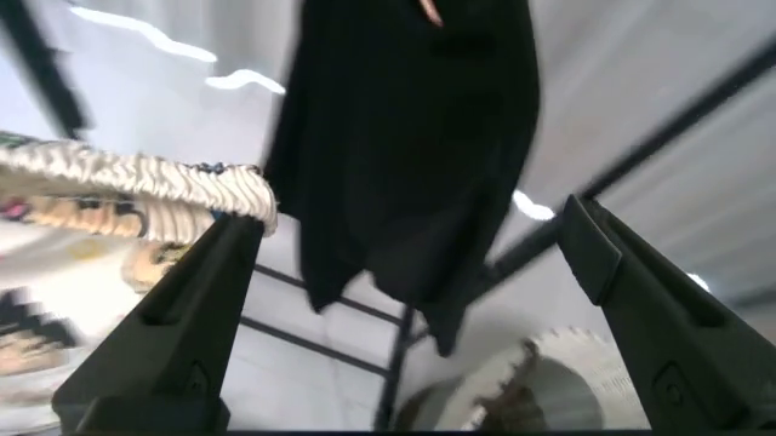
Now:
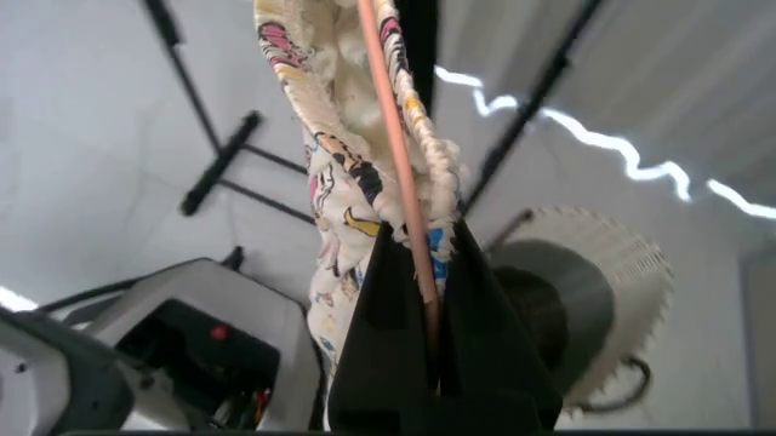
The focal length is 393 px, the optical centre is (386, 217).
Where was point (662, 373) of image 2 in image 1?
out of view
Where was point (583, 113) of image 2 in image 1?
[530, 186]
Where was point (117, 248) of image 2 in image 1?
out of view
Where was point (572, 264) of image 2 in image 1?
[557, 371]
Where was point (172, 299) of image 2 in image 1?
out of view
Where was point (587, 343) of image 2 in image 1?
out of view
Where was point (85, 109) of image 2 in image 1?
out of view
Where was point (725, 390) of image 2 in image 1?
out of view
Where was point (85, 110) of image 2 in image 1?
out of view
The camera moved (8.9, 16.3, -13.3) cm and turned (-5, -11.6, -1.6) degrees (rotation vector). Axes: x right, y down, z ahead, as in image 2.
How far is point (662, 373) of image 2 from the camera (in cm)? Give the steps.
Same point in image 1: out of view, so can't triangulate
Depth by eye ≈ 110.0 cm
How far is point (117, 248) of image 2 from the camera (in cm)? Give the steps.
Same point in image 1: out of view, so can't triangulate
Depth by eye ≈ 106.5 cm
